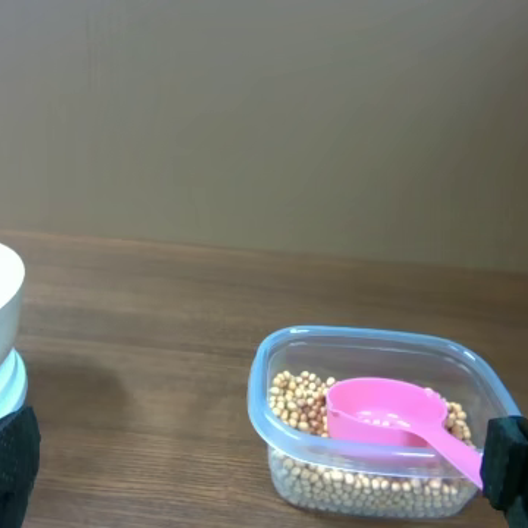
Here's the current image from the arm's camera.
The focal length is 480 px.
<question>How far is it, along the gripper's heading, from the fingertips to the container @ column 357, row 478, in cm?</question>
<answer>approximately 12 centimeters</answer>
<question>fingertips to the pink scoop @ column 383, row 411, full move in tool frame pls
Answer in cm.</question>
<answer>right 8 centimeters, down 15 centimeters, forward 18 centimeters</answer>
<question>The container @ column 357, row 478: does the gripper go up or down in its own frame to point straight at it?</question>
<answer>down</answer>
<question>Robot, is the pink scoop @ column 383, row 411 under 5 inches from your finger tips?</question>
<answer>no</answer>
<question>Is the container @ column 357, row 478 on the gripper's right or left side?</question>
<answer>right</answer>
